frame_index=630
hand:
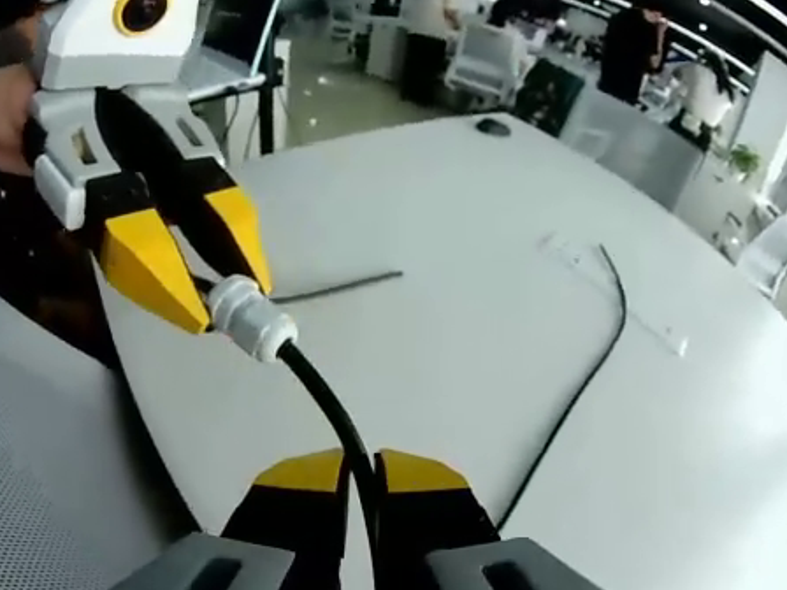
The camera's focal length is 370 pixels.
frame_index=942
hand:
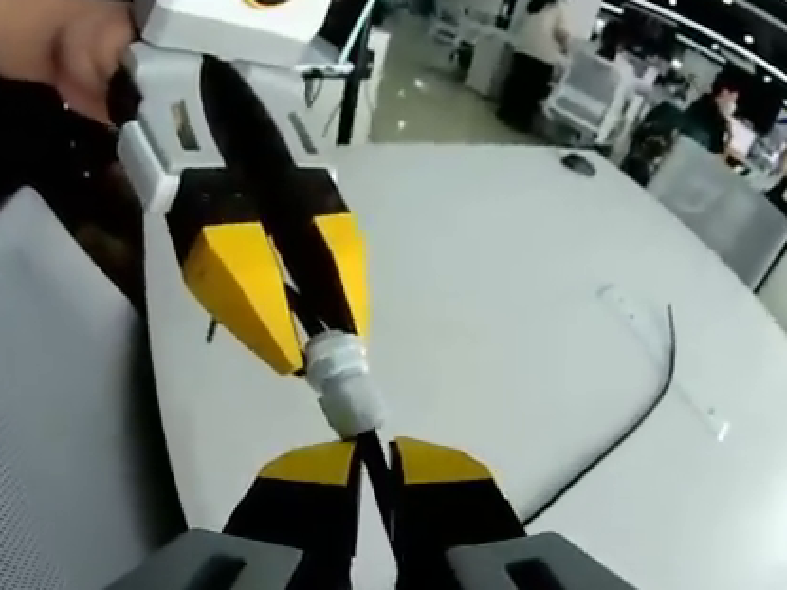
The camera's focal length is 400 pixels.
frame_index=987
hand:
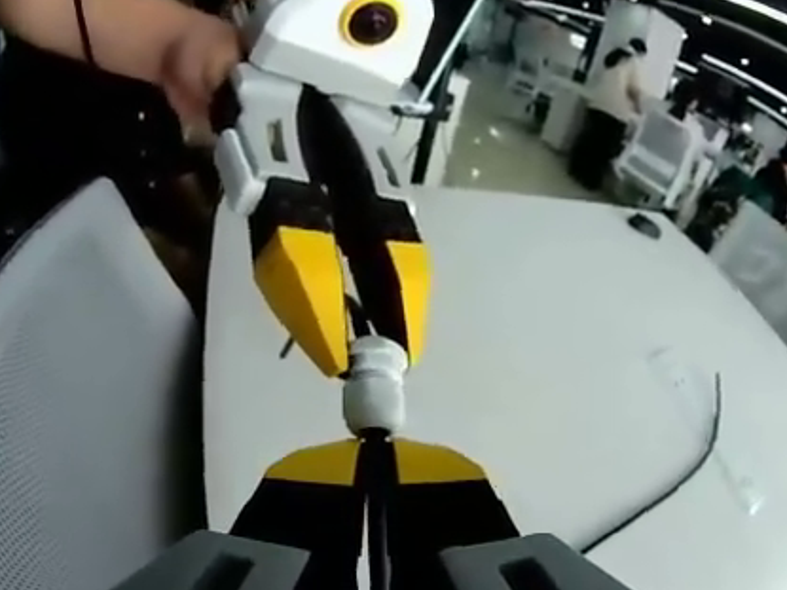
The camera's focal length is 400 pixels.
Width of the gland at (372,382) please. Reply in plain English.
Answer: 1.8 cm wide.
